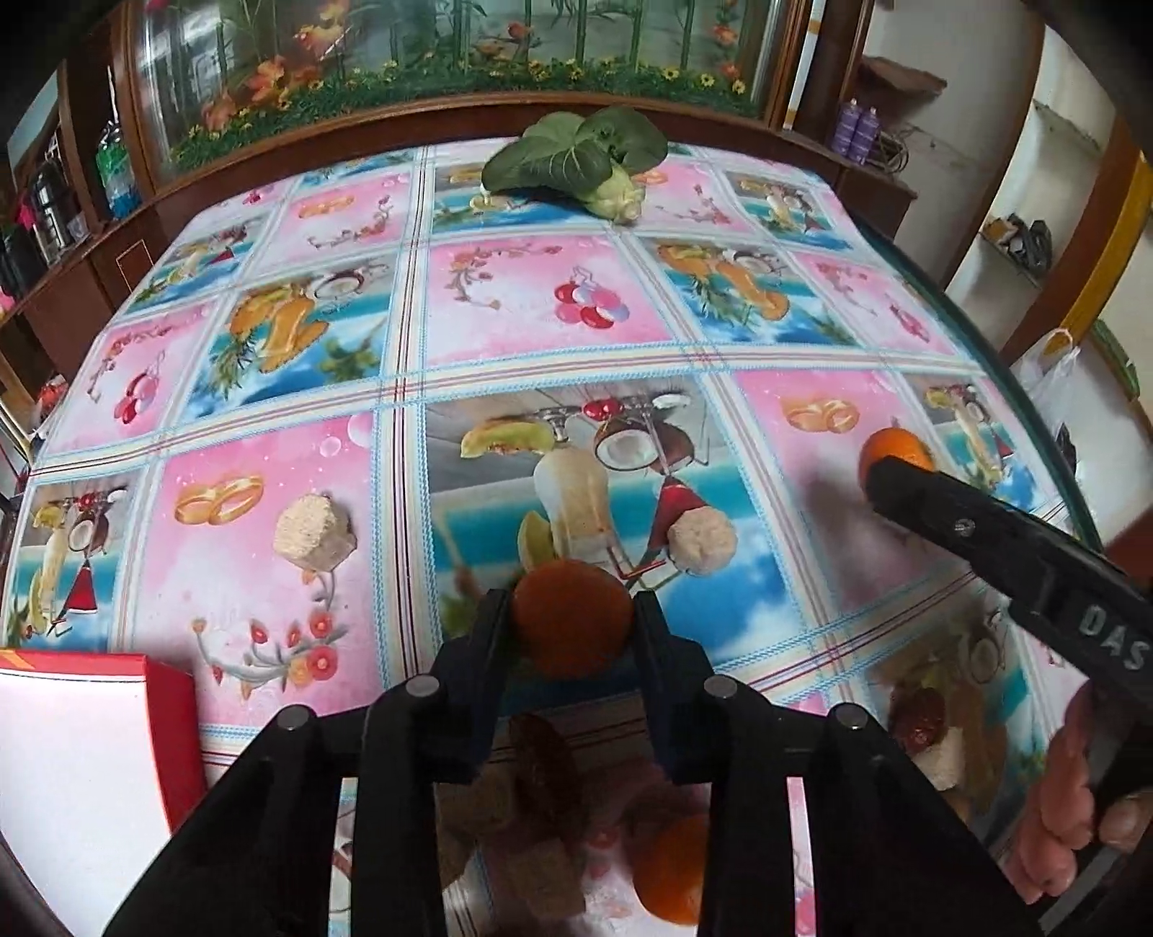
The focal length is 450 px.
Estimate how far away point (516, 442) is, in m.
0.173
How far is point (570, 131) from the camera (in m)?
0.260
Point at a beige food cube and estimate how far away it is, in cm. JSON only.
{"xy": [313, 533], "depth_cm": 12.8}
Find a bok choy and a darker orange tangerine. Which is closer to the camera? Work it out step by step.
Bok choy: at (576, 163), depth ≈ 25.9 cm
Darker orange tangerine: at (572, 618), depth ≈ 10.7 cm
Compare the depths: 10.7 < 25.9
Closer to the camera: darker orange tangerine
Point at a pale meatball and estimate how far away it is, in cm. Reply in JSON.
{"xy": [702, 541], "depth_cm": 14.1}
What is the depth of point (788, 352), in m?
0.223
